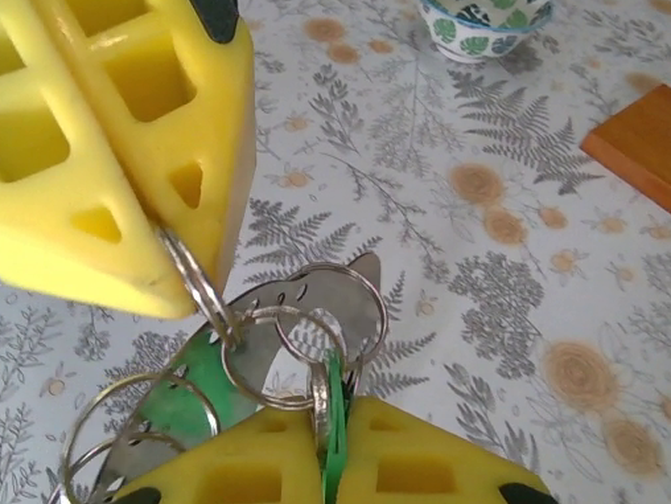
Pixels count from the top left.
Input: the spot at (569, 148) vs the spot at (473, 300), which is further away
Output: the spot at (569, 148)
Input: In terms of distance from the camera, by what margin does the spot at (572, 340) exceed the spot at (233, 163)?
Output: It's 23 cm farther away.
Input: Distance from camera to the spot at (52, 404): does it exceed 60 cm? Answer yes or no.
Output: No
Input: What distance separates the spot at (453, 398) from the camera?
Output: Approximately 28 cm.
